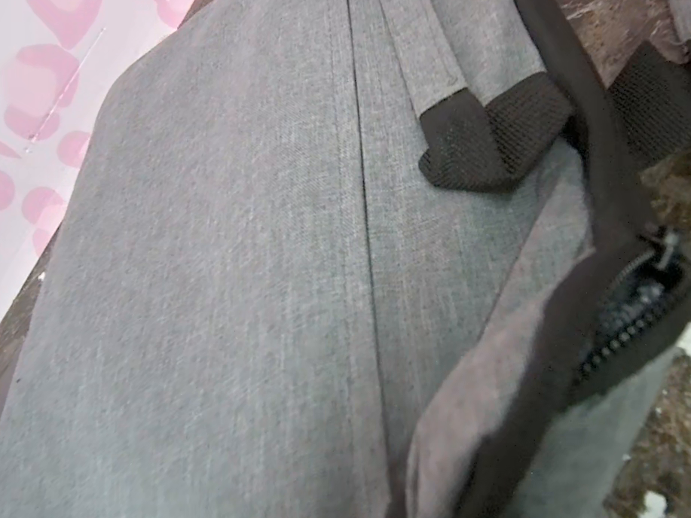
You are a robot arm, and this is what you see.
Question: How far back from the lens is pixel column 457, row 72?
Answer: Roughly 15.4 centimeters

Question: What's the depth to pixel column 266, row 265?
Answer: Roughly 16.8 centimeters

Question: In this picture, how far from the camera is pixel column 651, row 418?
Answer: Roughly 13.6 centimeters

